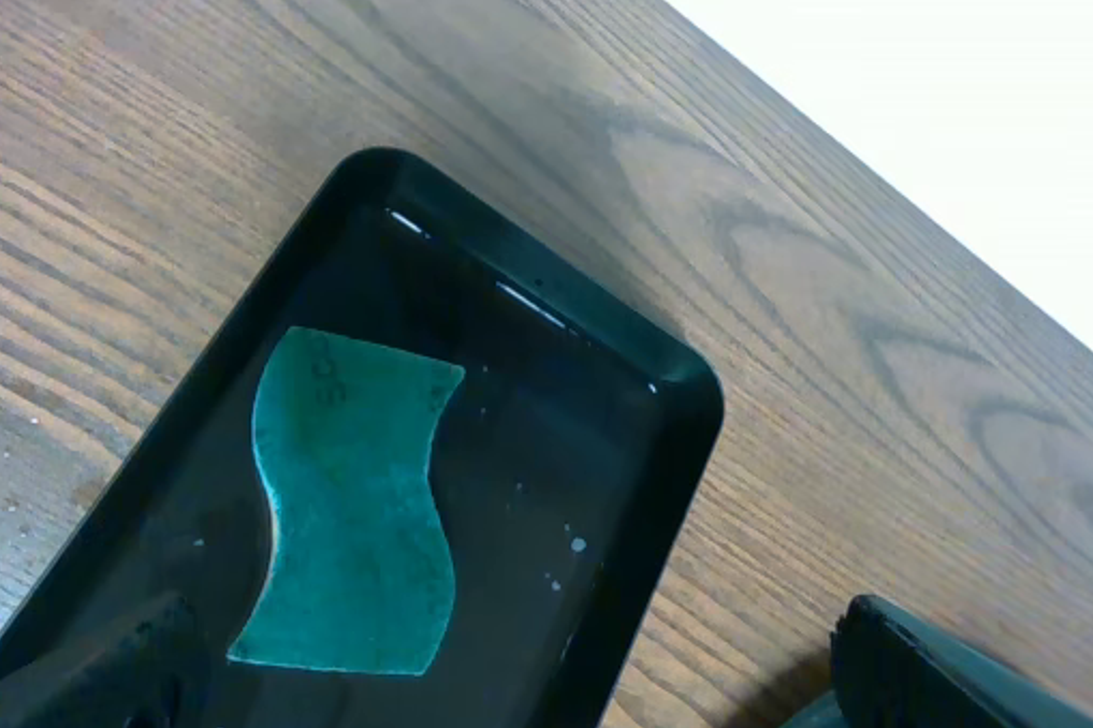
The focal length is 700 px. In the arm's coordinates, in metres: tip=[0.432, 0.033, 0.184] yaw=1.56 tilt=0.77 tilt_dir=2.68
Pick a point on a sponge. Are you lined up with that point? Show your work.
Sponge: at (353, 512)
Where the gripper would land, going straight down: (340, 572)
Offset right in the picture ~ 0.003 m
Offset up in the picture ~ 0.021 m
Picture right, in the arm's axes = (cos(yaw), sin(yaw)) = (cos(1.56), sin(1.56)) = (0.011, 1.000)
Picture up, in the arm's axes = (-sin(yaw), cos(yaw)) = (-1.000, 0.011)
Move = offset right * picture right + offset up * picture up = 0.003 * (0.011, 1.000) + 0.021 * (-1.000, 0.011) = (-0.021, 0.003) m
Goal = tip + move = (0.432, 0.033) + (-0.021, 0.003) = (0.411, 0.036) m
Length of the move = sqrt((-0.021)**2 + 0.003**2) = 0.021 m
Lined up (within 0.02 m)? 0.021 >= 0.02, so no
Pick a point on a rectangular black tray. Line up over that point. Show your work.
Rectangular black tray: at (658, 460)
Where the gripper would land, going straight down: (340, 572)
Offset right in the picture ~ 0.140 m
Offset up in the picture ~ 0.048 m
Picture right, in the arm's axes = (cos(yaw), sin(yaw)) = (cos(1.56), sin(1.56)) = (0.011, 1.000)
Picture up, in the arm's axes = (-sin(yaw), cos(yaw)) = (-1.000, 0.011)
Move = offset right * picture right + offset up * picture up = 0.140 * (0.011, 1.000) + 0.048 * (-1.000, 0.011) = (-0.046, 0.141) m
Goal = tip + move = (0.432, 0.033) + (-0.046, 0.141) = (0.386, 0.174) m
Length of the move = sqrt((-0.046)**2 + 0.141**2) = 0.148 m
Lined up before moving (within 0.02 m)? 0.148 >= 0.02, so no
